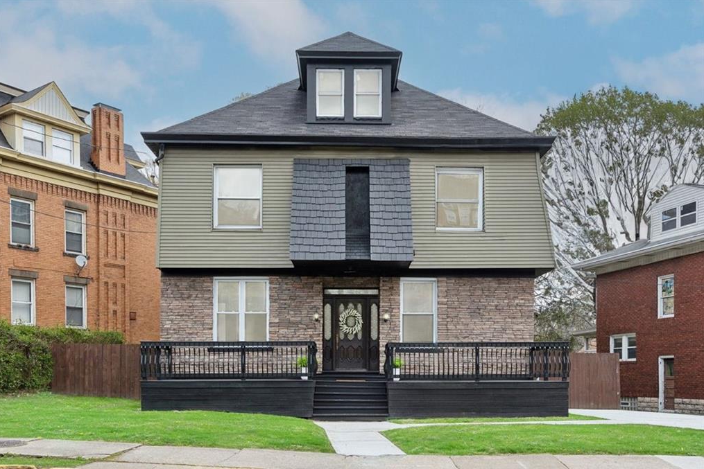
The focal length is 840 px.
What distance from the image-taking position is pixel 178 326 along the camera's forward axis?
20.2 m

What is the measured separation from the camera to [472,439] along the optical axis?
520 inches

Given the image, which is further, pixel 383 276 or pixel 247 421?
pixel 383 276

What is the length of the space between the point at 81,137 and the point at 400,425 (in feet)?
62.9

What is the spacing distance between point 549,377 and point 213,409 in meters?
7.66

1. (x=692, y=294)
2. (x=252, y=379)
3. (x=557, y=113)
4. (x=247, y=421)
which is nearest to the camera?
(x=247, y=421)

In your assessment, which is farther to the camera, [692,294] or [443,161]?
[692,294]

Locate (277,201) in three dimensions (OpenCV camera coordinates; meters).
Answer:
(-1.81, -0.81, 20.42)

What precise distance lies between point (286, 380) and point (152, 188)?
15.3 metres

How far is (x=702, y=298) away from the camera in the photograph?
24973 mm

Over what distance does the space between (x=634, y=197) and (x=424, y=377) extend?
21.3m

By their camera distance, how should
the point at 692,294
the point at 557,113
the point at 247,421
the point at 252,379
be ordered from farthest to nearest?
the point at 557,113, the point at 692,294, the point at 252,379, the point at 247,421

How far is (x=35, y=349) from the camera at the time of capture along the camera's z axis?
24.4 meters

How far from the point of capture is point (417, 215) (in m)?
20.5

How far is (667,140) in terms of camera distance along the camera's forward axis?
3597 cm

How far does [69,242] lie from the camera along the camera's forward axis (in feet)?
94.9

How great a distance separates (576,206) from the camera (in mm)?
37910

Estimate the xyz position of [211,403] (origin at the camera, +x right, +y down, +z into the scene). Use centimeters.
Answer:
(-313, 379, 1869)

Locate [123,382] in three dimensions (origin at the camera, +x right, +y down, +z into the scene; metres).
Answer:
(-6.50, 4.23, 23.78)

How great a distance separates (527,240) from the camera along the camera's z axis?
2033 cm

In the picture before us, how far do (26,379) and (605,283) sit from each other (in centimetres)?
2007

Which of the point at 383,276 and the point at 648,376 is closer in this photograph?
the point at 383,276

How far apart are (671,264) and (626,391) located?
534 centimetres
